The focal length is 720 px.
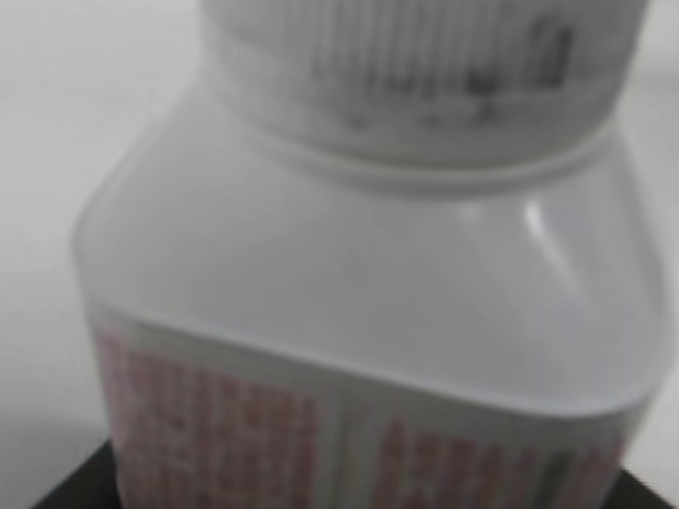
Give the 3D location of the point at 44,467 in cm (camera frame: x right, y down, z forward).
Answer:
(-5.7, 4.1, 13.8)

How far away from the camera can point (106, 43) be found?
0.935 ft

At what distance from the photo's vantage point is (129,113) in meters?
0.245

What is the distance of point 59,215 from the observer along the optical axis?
0.199m

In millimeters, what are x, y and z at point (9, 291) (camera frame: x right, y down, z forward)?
(-80, 9, 174)

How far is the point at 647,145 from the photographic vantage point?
258 millimetres

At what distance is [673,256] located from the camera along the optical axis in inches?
7.94

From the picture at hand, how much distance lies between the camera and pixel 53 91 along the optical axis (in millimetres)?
252

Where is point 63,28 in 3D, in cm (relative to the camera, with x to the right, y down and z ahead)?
(-11.2, -9.2, 29.2)

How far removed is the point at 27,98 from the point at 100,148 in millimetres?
42

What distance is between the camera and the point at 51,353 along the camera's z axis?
0.161 metres

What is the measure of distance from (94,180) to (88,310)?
55 mm

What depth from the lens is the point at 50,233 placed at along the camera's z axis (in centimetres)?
19.2

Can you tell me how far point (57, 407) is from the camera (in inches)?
5.88
